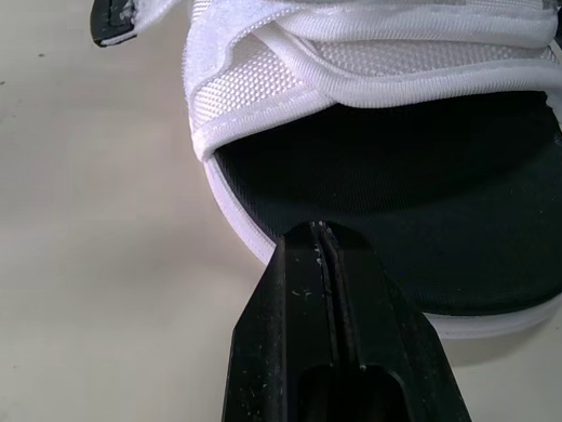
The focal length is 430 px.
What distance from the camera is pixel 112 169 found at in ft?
0.425

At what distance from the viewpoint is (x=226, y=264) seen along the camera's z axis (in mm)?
114

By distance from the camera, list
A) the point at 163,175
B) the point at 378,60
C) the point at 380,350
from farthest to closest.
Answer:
the point at 163,175 → the point at 378,60 → the point at 380,350

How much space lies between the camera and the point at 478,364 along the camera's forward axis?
10.0 centimetres

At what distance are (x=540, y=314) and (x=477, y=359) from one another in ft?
0.065

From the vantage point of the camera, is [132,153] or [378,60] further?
[132,153]

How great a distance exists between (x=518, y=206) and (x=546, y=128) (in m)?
0.028

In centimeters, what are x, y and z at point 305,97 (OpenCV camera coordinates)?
(0.6, -2.7, 9.9)

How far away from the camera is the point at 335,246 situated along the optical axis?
0.255 feet

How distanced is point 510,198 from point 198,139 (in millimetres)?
85

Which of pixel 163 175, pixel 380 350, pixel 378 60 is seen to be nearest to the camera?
pixel 380 350

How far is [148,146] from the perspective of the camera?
0.442 ft

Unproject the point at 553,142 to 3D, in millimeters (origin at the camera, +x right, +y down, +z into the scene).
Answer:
(77, -19, 118)

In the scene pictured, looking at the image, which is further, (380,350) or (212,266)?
(212,266)

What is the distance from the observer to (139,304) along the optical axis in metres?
0.109

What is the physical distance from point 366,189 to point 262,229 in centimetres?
3.0

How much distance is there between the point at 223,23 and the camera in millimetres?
105

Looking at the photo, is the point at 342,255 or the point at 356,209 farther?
the point at 356,209

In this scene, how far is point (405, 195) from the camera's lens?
0.365 feet

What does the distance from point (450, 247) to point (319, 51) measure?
0.058 metres

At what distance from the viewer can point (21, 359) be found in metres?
0.103

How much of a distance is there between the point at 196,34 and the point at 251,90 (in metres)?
0.026

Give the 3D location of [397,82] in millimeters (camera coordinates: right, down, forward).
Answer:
(27, -29, 95)
